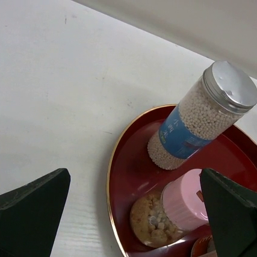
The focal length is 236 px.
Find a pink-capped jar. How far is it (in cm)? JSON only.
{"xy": [173, 207], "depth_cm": 20.1}
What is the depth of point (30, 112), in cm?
29.6
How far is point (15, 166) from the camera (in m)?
0.26
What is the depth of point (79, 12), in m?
0.43
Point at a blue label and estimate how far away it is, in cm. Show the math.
Position in the image: (179, 136)
Edges: (164, 120), (194, 151)
Apparent size = √((194 - 164)² + (151 - 120)²) = 43 px
Real size ≈ 5.2 cm
Depth = focal length × real size / apparent size = 236 × 5.2 / 43 = 28.5 cm
